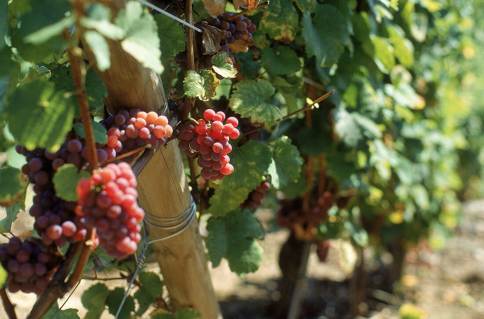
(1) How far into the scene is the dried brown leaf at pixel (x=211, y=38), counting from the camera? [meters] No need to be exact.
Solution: Around 0.53 meters
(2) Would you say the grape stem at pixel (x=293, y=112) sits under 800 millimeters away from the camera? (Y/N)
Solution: Y
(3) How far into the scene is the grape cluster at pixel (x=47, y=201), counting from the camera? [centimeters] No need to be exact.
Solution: Around 42 centimeters
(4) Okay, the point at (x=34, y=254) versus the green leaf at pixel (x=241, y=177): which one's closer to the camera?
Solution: The point at (x=34, y=254)
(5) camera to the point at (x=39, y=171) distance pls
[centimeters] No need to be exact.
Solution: Around 42 centimeters
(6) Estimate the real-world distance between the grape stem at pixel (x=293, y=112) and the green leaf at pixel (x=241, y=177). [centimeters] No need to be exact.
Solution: Around 12 centimeters
